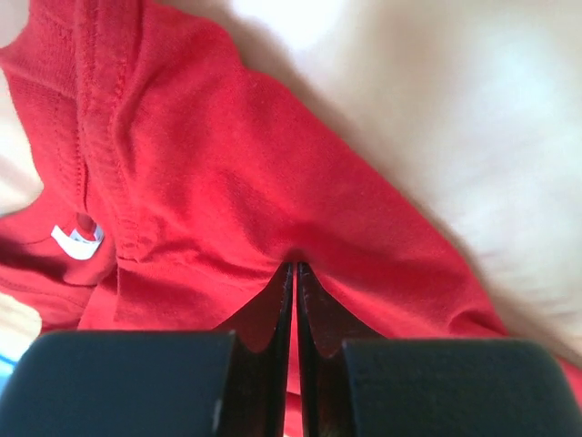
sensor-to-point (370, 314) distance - 5.7 inches.
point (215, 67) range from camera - 3.9 inches.
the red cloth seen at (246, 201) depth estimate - 4.9 inches.
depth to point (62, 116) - 5.0 inches.
